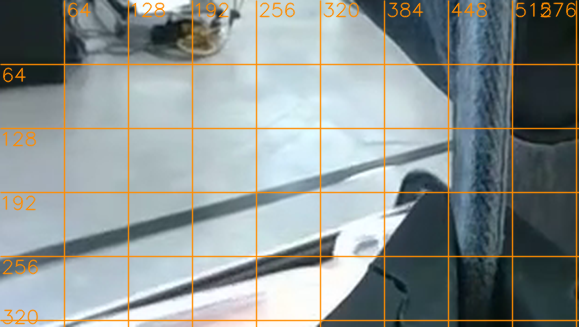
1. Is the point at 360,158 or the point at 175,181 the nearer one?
point at 175,181
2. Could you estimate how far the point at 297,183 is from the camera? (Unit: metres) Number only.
2.3
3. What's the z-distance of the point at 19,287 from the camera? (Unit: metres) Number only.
1.6
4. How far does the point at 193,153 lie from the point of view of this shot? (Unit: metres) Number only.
2.3
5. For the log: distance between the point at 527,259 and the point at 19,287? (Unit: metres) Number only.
1.7
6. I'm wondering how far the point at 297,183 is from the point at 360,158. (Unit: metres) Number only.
0.4
